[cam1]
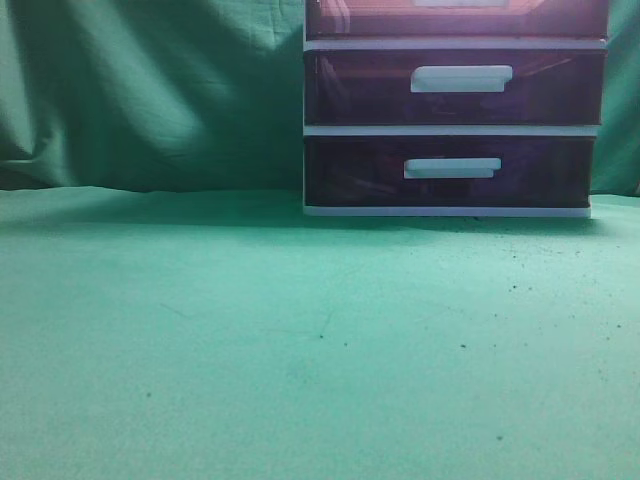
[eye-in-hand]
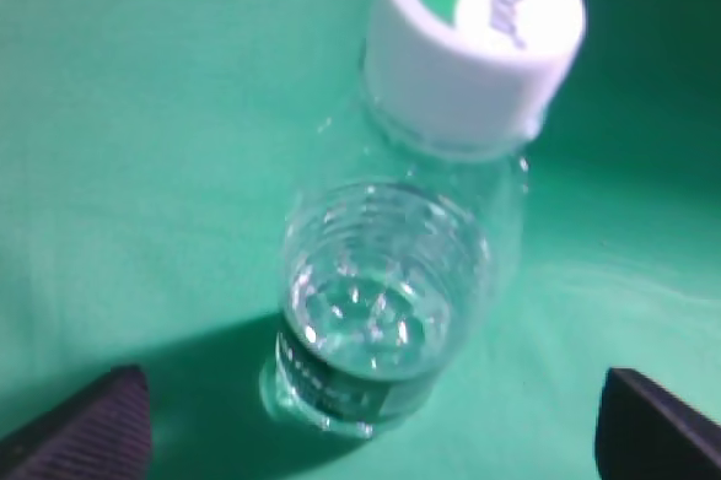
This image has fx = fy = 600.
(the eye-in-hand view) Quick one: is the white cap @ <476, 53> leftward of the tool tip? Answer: nope
